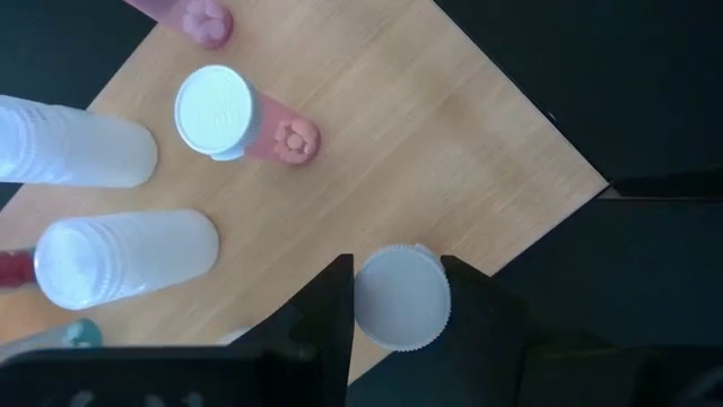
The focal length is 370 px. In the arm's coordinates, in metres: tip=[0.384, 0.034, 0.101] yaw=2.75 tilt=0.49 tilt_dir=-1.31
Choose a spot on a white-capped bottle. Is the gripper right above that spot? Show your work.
White-capped bottle: pixel (402, 296)
Where the gripper would land: (398, 270)
Gap right in the picture ≈ 0.006 m
Gap up in the picture ≈ -0.004 m
Picture right, in the arm's axes = (cos(yaw), sin(yaw)) = (cos(2.75), sin(2.75)) = (-0.924, 0.382)
Picture up, in the arm's axes = (-sin(yaw), cos(yaw)) = (-0.382, -0.924)
Move = gap right × picture right + gap up × picture up = 0.006 × (-0.924, 0.382) + (-0.004) × (-0.382, -0.924) = (-0.004, 0.006) m
Goal = tip + move = (0.384, 0.034) + (-0.004, 0.006) = (0.380, 0.040) m
Length of the move = √((-0.004)² + 0.006²) = 0.007 m
Lined up (within 0.02 m)? 0.007 < 0.02, so yes
